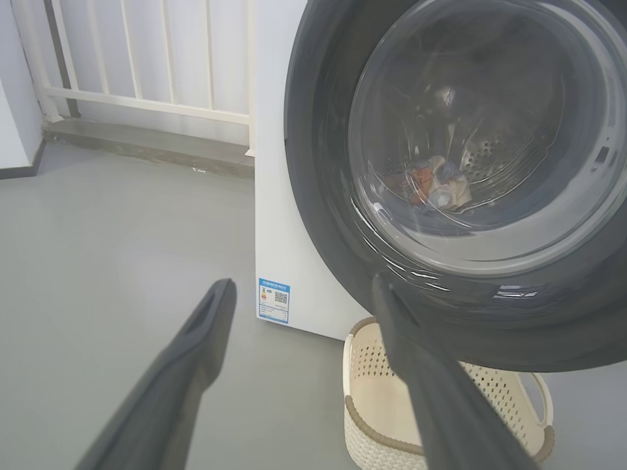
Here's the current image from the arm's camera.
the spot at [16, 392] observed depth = 0.52 meters
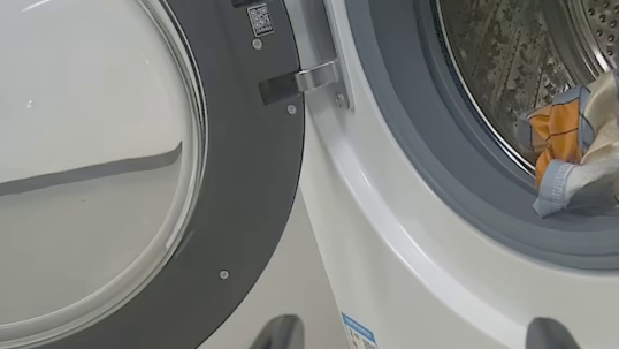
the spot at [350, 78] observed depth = 0.50 meters
